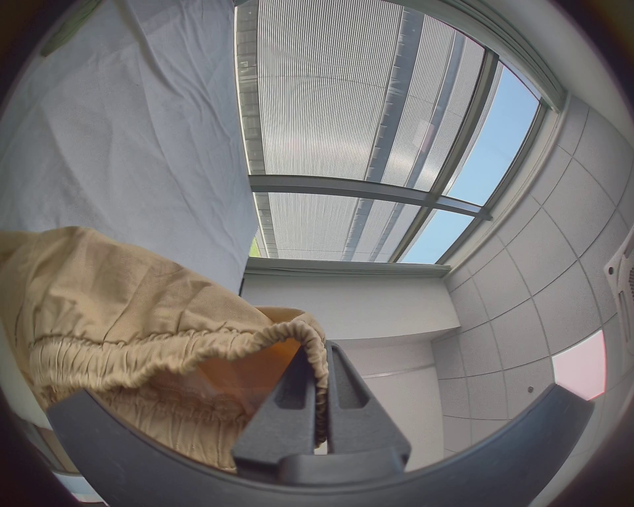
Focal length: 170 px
more distant of point (x=425, y=205) / point (x=291, y=241): Point (x=291, y=241).
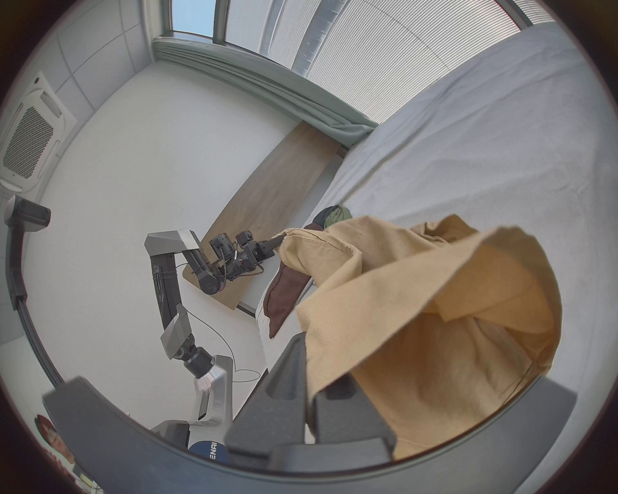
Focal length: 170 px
more distant of point (x=244, y=256) / point (x=223, y=346): Point (x=223, y=346).
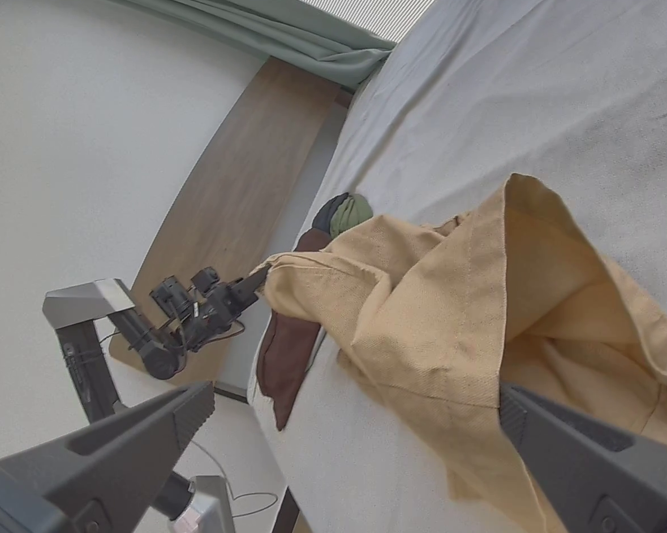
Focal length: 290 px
more distant of point (x=203, y=16) / point (x=591, y=399): Point (x=203, y=16).
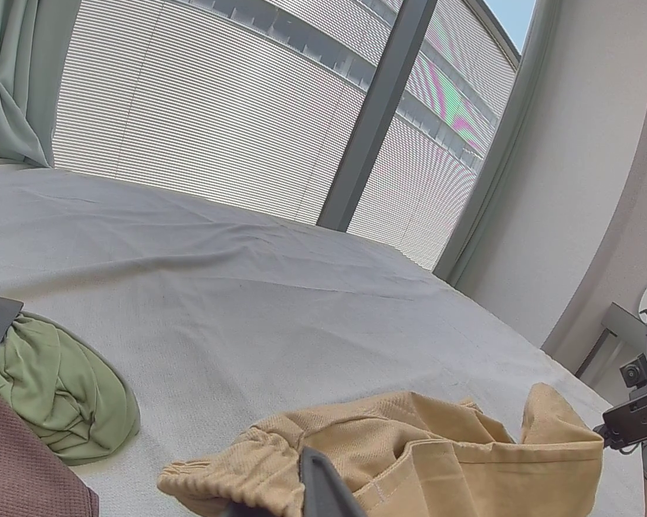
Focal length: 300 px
more distant of point (x=378, y=425) / point (x=273, y=312): Point (x=273, y=312).
